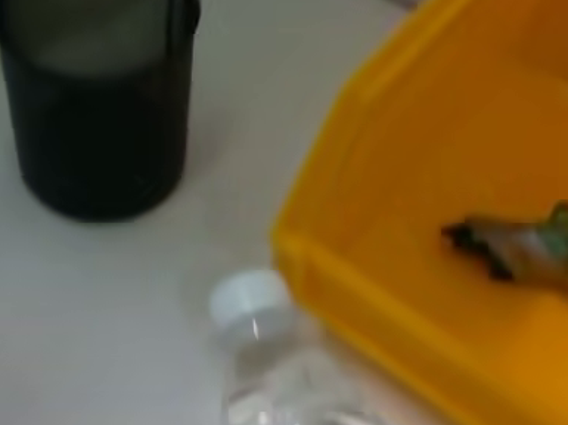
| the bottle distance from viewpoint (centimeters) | 35 |
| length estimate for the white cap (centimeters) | 3 |
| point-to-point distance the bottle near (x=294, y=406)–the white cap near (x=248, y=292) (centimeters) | 5 |
